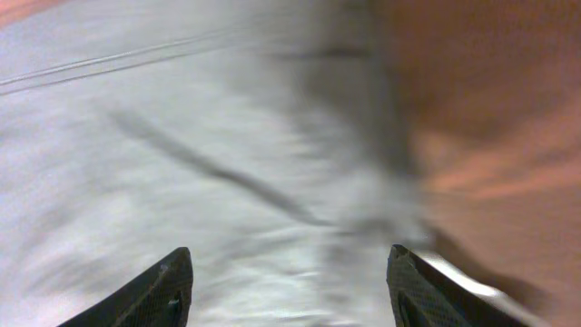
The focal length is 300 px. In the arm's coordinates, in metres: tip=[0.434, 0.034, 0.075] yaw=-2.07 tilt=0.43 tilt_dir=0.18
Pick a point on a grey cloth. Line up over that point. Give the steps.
Grey cloth: at (192, 126)
Going straight down, the gripper lands at: (329, 206)
Error right in the picture ≈ -0.093 m
Error up in the picture ≈ 0.049 m
Picture right, in the arm's axes = (cos(yaw), sin(yaw)) = (cos(-2.07), sin(-2.07)) = (-0.479, -0.878)
Picture up, in the arm's axes = (-sin(yaw), cos(yaw)) = (0.878, -0.479)
Move = error right × picture right + error up × picture up = -0.093 × (-0.479, -0.878) + 0.049 × (0.878, -0.479) = (0.088, 0.058) m
New position = tip + move = (0.434, 0.034) + (0.088, 0.058) = (0.522, 0.092) m
Distance to move = √(0.088² + 0.058²) = 0.105 m
Already lined up (within 0.02 m)? 0.105 ≥ 0.02, so no
